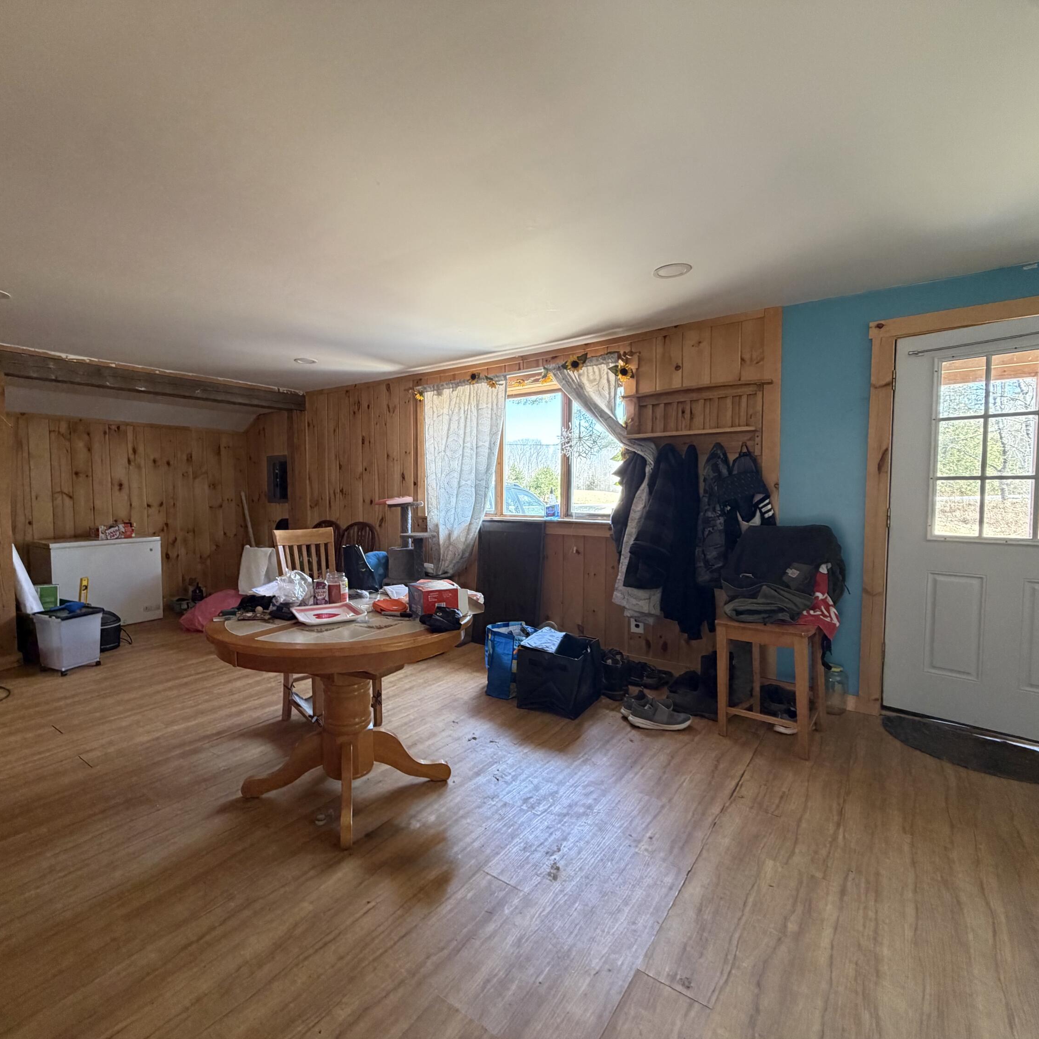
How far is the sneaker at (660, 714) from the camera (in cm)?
297.9
